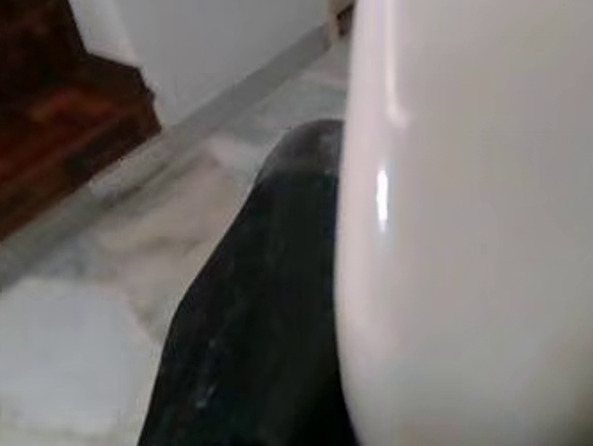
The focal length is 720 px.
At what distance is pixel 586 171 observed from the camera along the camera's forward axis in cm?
5.7

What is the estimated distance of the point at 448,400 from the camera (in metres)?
0.07

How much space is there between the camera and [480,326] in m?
0.06

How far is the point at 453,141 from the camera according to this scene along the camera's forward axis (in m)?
0.06

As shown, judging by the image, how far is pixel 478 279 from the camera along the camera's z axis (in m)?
0.06

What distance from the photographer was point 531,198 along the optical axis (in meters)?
0.06

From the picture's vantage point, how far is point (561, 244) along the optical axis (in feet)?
0.19

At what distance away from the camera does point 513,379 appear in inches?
2.46

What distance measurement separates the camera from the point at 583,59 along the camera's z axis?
55 mm
